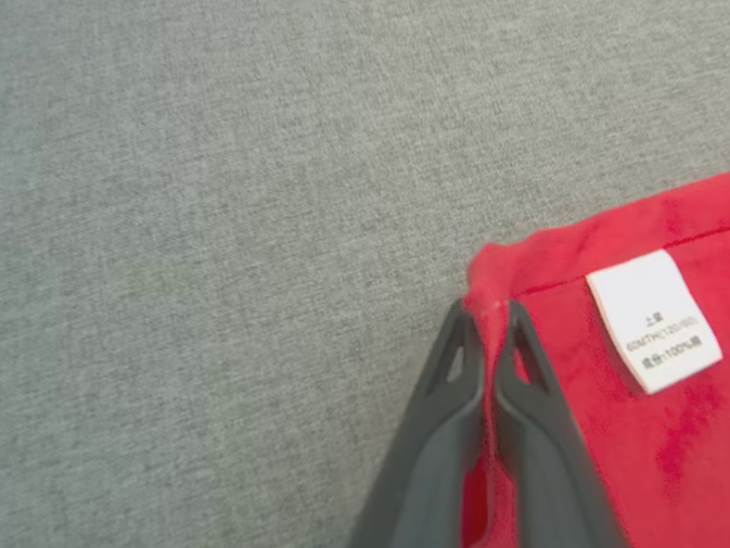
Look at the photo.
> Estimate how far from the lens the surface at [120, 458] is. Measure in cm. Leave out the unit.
13
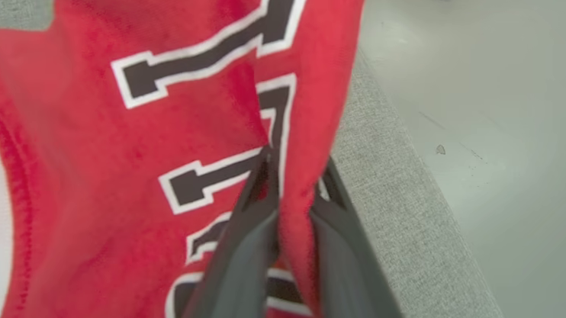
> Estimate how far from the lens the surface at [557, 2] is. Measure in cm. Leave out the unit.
70
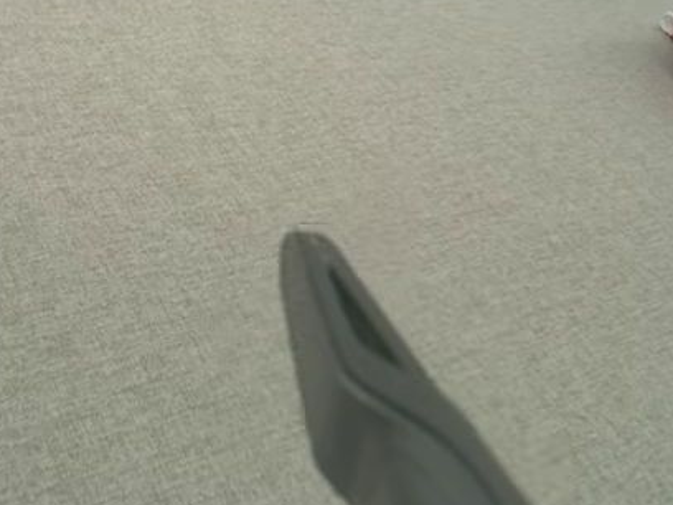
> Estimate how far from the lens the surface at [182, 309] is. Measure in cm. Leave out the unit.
22
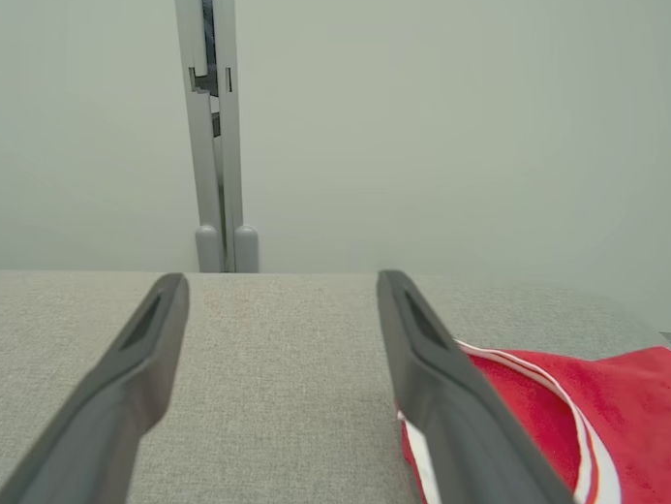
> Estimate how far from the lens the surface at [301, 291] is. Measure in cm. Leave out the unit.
45
